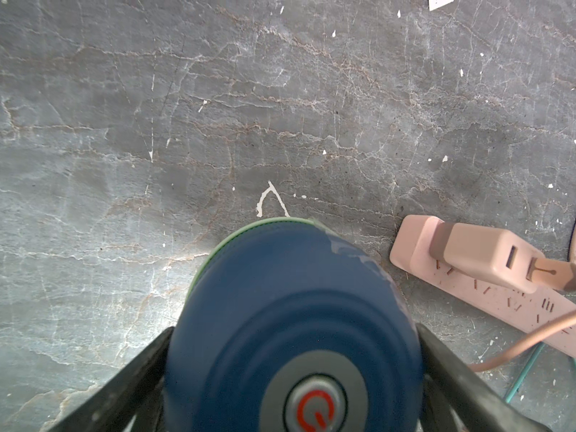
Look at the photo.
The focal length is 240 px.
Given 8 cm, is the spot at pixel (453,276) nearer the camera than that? no
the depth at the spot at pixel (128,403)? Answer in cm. 7.5 cm
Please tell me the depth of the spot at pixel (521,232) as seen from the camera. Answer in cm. 23.5 cm
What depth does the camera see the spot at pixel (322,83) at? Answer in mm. 171 mm
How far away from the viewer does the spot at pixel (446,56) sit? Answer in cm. 19.2 cm
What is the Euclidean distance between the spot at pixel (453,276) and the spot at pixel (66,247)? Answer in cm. 26.2 cm
